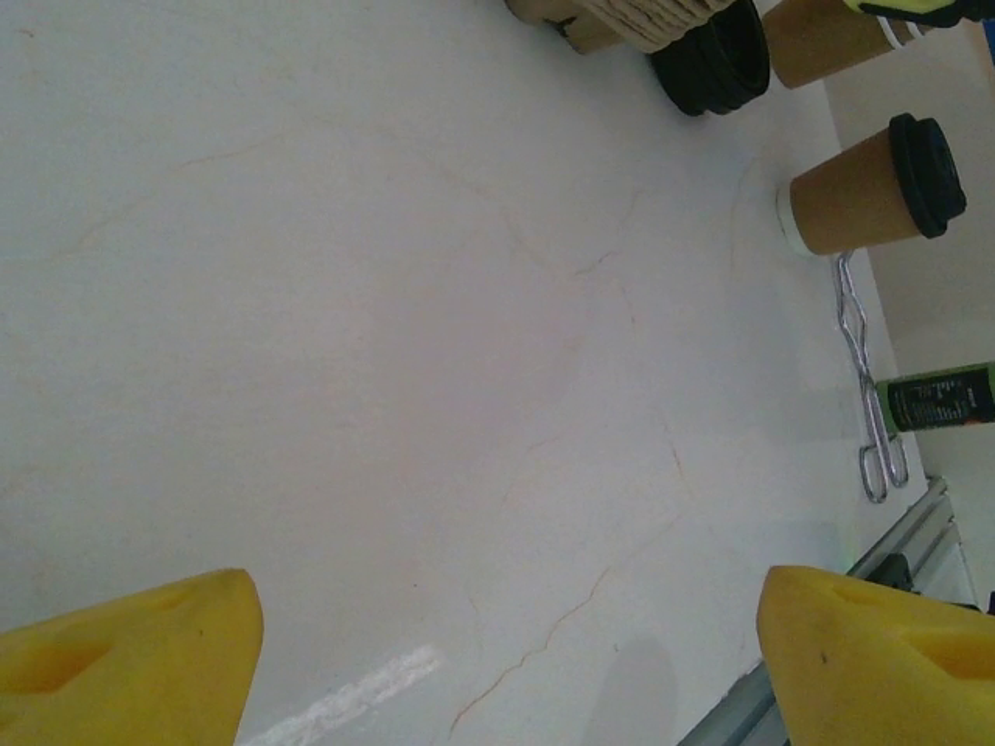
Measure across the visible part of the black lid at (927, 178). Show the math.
Physical size: about 8.5 cm
Edges: (906, 113), (945, 231)
Size in the image = sqrt((945 - 906)^2 + (231 - 113)^2) = 124 px
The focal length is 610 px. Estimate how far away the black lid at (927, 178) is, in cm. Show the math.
Depth = focal length * physical size / size in the image = 610 * 8.5 / 124 = 41.8 cm
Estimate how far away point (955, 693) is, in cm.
5.8
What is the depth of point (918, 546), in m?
0.544
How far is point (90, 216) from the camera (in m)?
0.156
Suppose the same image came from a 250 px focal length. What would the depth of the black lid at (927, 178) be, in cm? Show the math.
Depth = focal length * physical size / size in the image = 250 * 8.5 / 124 = 17.1 cm
